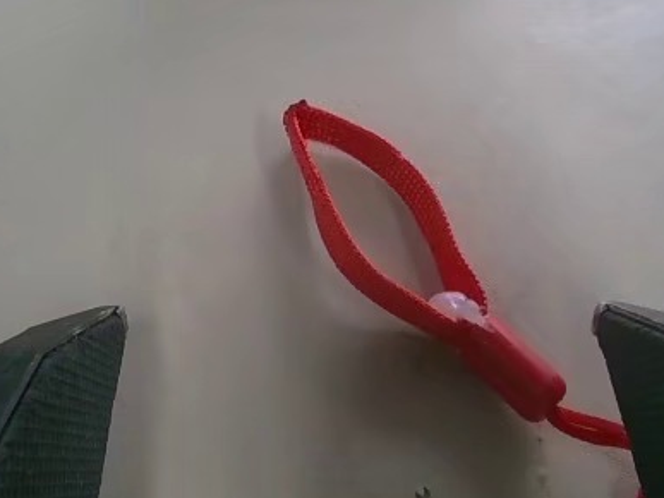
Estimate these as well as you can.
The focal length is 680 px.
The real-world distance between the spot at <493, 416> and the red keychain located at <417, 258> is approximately 3cm.
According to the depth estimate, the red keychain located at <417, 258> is 12cm from the camera.
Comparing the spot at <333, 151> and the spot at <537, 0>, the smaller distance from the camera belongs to the spot at <333, 151>.
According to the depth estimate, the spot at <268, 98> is 15cm from the camera.
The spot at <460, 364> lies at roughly 11cm from the camera.
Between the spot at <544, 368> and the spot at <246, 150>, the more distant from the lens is the spot at <246, 150>.
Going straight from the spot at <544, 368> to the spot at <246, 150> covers 7cm.
